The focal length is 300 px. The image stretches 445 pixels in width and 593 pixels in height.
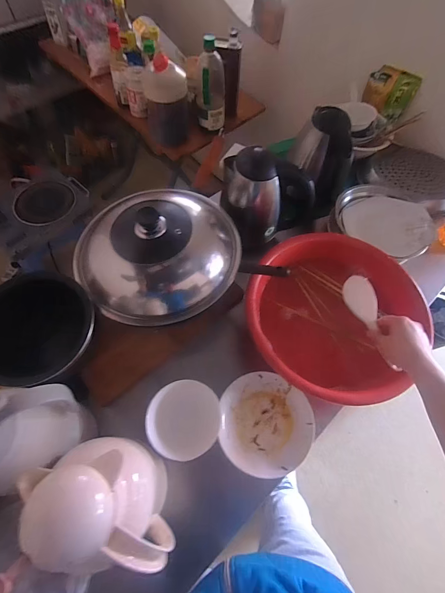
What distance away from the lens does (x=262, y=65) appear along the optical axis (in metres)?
1.137

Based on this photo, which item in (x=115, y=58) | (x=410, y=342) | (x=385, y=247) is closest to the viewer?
(x=410, y=342)

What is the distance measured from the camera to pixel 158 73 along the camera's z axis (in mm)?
855

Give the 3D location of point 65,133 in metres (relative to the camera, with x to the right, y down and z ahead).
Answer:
(-0.900, -0.936, 1.696)

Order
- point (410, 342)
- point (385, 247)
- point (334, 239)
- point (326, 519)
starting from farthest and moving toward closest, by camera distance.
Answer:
1. point (326, 519)
2. point (385, 247)
3. point (334, 239)
4. point (410, 342)

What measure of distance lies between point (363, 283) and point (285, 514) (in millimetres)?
509

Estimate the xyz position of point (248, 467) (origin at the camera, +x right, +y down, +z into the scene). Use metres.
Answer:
(0.045, 0.295, 0.509)

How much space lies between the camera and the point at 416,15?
74.8cm

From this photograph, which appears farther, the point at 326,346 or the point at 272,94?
the point at 272,94

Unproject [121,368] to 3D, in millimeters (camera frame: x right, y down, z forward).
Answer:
(-202, 145, 593)

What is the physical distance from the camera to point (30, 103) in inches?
60.24

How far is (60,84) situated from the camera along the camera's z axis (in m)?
1.603

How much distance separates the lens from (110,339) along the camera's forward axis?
58.0cm

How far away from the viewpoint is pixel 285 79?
1.107m

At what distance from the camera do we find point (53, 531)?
11.47 inches

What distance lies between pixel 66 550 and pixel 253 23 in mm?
1488

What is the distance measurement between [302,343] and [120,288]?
1.449 ft

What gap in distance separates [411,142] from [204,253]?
0.777m

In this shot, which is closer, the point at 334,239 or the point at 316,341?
the point at 334,239

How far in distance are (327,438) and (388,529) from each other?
345mm

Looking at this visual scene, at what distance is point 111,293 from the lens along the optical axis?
0.563m

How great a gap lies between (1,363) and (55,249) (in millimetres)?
753

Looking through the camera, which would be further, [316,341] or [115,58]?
[115,58]
